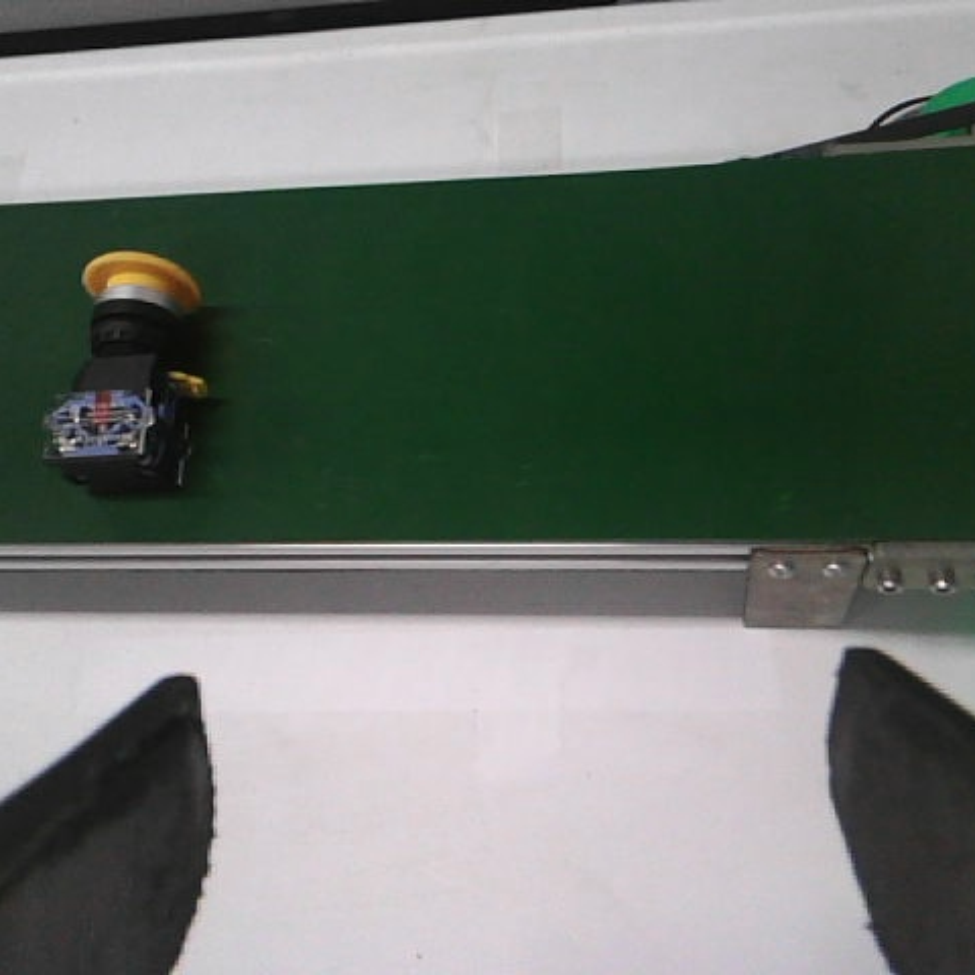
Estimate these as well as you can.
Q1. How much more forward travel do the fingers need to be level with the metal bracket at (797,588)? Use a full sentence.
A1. The fingertips would draw even with the metal bracket at (797,588) after a forward move of 18.5 cm.

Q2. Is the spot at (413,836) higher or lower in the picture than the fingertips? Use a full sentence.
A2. The spot at (413,836) is lower in the picture.

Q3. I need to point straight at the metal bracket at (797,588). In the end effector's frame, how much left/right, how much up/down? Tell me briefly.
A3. Go 8.6 cm to the right and 7.6 cm down.

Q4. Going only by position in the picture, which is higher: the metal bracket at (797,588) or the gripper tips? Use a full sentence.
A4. The metal bracket at (797,588) is higher in the picture.

